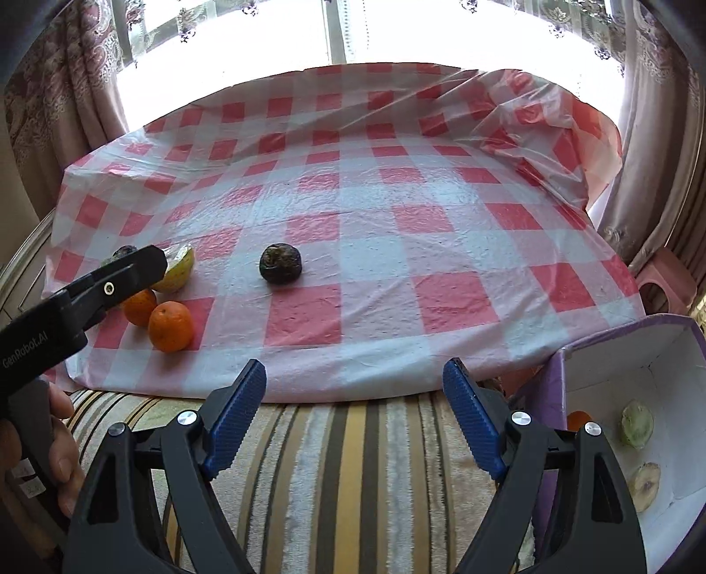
At what distance from the camera does the dark wrinkled fruit @ 280,262 appear?
Approximately 21.0 centimetres.
For my lab report, what is the width of the dark wrinkled fruit @ 280,262?
3.6 centimetres
Could you tell me how far apart the dark wrinkled fruit @ 280,262 and the orange @ 170,330 really are?
About 10.2 centimetres apart.
